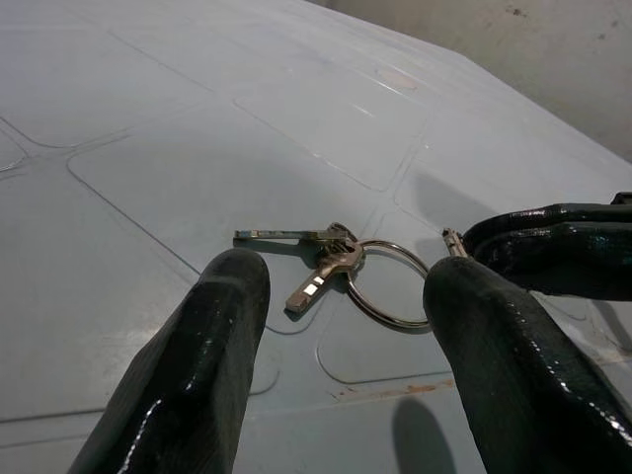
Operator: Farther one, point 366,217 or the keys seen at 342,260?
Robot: Probably point 366,217.
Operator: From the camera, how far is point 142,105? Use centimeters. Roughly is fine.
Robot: I'd estimate 19 cm.
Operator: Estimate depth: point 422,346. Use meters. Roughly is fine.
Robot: It's roughly 0.13 m from the lens.
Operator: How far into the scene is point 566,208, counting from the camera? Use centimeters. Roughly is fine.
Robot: About 15 cm.
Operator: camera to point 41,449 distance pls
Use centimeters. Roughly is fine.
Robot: 8 cm or so.
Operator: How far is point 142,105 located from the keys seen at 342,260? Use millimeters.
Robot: It's about 124 mm.
